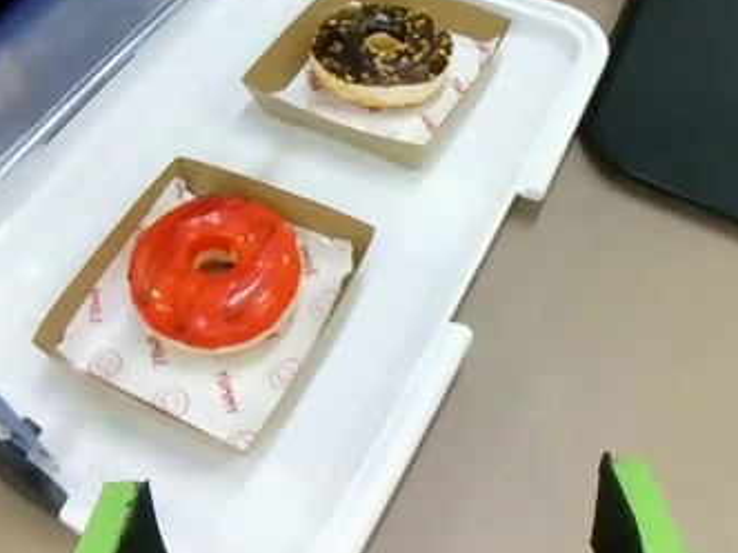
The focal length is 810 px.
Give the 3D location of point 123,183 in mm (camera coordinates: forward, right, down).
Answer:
(487, -154, -58)

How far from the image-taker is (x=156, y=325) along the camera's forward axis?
1.312ft

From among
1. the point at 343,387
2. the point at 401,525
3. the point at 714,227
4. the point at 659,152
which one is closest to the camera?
the point at 401,525

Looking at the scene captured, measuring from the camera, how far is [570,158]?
0.502 meters

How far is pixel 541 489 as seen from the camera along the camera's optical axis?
1.253 ft

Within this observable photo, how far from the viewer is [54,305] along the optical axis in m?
0.407

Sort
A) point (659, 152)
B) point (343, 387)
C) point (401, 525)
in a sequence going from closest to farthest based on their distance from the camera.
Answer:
1. point (401, 525)
2. point (343, 387)
3. point (659, 152)

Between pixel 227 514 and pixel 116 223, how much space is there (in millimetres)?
195

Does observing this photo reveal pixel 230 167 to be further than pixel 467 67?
No

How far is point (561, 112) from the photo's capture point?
496 millimetres

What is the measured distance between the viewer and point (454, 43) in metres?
0.549

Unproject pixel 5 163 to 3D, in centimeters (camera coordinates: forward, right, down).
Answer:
(25.8, -12.6, -3.9)

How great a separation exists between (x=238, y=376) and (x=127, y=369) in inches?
2.36

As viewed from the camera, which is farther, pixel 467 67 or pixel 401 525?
pixel 467 67

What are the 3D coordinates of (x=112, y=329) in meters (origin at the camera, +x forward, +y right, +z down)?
(0.421, -0.139, 0.030)

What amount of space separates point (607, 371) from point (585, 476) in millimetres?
62

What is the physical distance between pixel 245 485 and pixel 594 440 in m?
0.176

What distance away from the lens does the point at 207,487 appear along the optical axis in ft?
1.245

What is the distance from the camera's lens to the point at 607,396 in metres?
0.410

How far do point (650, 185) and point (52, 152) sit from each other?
38.4 centimetres

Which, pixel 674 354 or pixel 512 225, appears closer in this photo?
pixel 674 354

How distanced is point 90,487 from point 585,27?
438 millimetres

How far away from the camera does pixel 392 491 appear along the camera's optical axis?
1.251 feet
